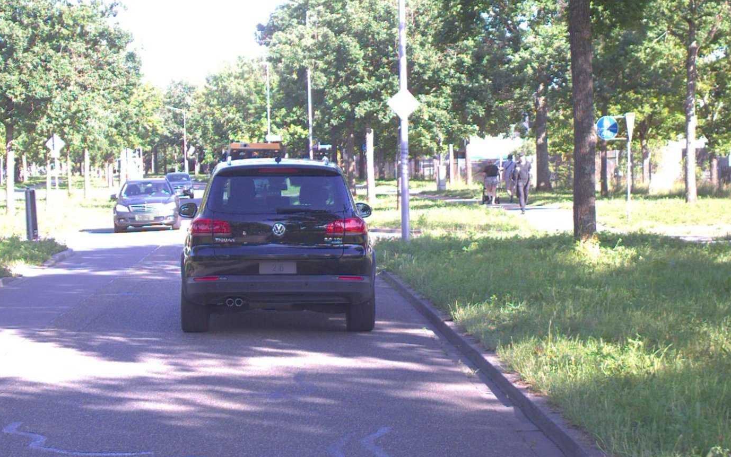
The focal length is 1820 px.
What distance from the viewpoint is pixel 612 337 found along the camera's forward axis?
13.7m

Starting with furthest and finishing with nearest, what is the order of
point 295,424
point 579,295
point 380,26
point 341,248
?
point 380,26 > point 579,295 > point 341,248 > point 295,424

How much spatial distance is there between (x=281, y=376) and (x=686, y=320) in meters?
3.47

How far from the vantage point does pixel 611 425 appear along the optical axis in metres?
9.76

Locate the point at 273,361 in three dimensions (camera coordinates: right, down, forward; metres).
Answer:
(-0.74, 1.08, 14.82)

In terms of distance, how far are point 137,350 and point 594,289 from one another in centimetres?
544

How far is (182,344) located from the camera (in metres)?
16.3

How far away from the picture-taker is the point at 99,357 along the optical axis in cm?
1519

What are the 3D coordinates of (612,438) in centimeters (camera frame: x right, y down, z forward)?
(128, 108, 946)

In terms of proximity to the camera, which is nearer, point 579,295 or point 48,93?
point 579,295

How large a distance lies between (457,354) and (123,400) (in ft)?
12.4

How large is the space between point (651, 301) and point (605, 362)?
4.49m

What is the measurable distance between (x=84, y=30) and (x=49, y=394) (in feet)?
160

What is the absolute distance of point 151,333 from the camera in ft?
57.1

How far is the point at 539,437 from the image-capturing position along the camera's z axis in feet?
34.9

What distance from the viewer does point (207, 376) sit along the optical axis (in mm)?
13803

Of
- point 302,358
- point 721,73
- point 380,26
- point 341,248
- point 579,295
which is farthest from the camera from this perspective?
point 721,73

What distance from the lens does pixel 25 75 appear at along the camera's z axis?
5875cm

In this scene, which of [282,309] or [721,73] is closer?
[282,309]

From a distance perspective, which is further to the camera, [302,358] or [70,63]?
[70,63]

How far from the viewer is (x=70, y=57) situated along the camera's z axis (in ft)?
194

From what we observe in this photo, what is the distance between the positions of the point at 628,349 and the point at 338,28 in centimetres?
5330

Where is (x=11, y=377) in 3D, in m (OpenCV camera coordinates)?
(-2.69, 1.13, 13.80)
